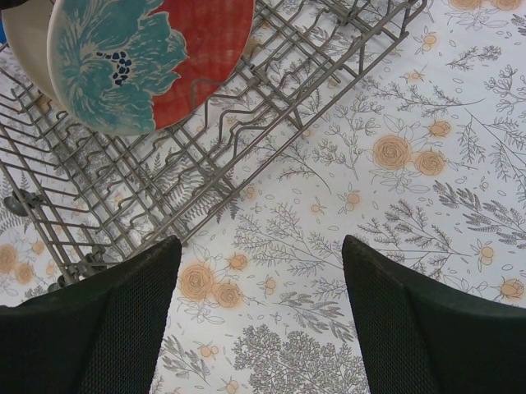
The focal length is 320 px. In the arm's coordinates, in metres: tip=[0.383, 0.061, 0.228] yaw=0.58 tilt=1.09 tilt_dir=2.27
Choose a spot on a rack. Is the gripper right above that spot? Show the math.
Rack: pixel (101, 196)
Spot straight below the gripper: (305, 257)
Gap right in the picture ≈ -0.266 m
Gap up in the picture ≈ 0.079 m
Picture right, in the arm's axes = (cos(yaw), sin(yaw)) = (cos(0.58), sin(0.58)) = (0.836, 0.548)
Picture up, in the arm's axes = (-sin(yaw), cos(yaw)) = (-0.548, 0.836)
Move = gap right · picture right + gap up · picture up = -0.266 · (0.836, 0.548) + 0.079 · (-0.548, 0.836) = (-0.266, -0.080) m
New position = tip + move = (0.383, 0.061) + (-0.266, -0.080) = (0.117, -0.019) m
Length of the move = √((-0.266)² + (-0.080)²) = 0.278 m
Lined up (within 0.02 m)? 0.278 ≥ 0.02, so no
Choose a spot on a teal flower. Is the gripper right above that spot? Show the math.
Teal flower: pixel (116, 57)
Spot straight below the gripper: (305, 257)
Gap right in the picture ≈ -0.155 m
Gap up in the picture ≈ 0.176 m
Picture right, in the arm's axes = (cos(yaw), sin(yaw)) = (cos(0.58), sin(0.58)) = (0.836, 0.548)
Picture up, in the arm's axes = (-sin(yaw), cos(yaw)) = (-0.548, 0.836)
Move = gap right · picture right + gap up · picture up = -0.155 · (0.836, 0.548) + 0.176 · (-0.548, 0.836) = (-0.226, 0.062) m
New position = tip + move = (0.383, 0.061) + (-0.226, 0.062) = (0.157, 0.123) m
Length of the move = √((-0.226)² + 0.062²) = 0.234 m
Lined up (within 0.02 m)? 0.234 ≥ 0.02, so no
